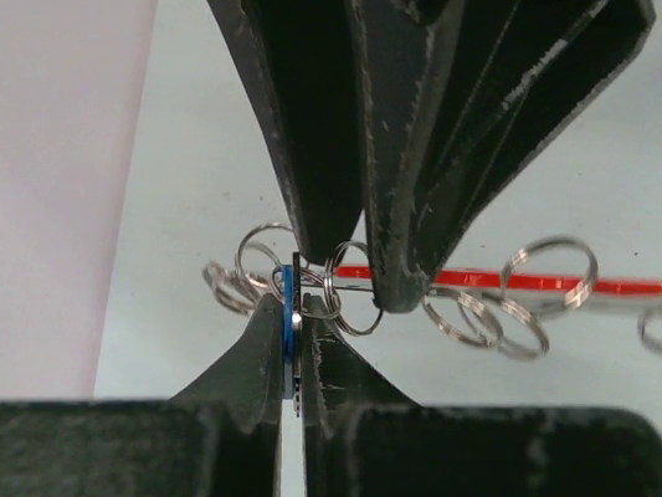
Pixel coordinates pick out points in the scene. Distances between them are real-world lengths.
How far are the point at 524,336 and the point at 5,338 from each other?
540 millimetres

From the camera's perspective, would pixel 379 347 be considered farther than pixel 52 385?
No

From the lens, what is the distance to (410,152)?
93 millimetres

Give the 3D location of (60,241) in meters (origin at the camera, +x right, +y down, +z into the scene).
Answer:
(-0.315, -0.008, 0.601)

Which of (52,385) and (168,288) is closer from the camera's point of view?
(168,288)

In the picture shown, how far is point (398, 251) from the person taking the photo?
0.11 meters

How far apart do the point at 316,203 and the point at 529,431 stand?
0.10 metres

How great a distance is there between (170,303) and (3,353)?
0.20m

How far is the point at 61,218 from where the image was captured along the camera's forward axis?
0.60 meters

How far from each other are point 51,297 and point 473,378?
1.608ft

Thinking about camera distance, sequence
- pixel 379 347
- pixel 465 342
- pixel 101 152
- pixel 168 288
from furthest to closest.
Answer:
pixel 101 152 > pixel 168 288 > pixel 379 347 > pixel 465 342

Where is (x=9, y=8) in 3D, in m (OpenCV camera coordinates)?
(-0.329, -0.245, 0.519)

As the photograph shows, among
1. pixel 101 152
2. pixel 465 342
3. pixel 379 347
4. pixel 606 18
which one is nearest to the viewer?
pixel 606 18

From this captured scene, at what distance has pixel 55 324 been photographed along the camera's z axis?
61.6cm

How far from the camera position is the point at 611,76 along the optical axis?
114 millimetres

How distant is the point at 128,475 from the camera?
1.23 inches

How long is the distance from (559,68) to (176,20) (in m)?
0.58

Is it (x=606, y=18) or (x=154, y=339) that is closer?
(x=606, y=18)

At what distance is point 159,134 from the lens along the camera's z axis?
60.5cm

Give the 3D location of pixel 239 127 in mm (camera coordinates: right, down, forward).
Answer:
(-91, -119, 518)

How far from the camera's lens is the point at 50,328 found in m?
0.61

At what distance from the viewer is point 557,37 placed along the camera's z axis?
0.10m
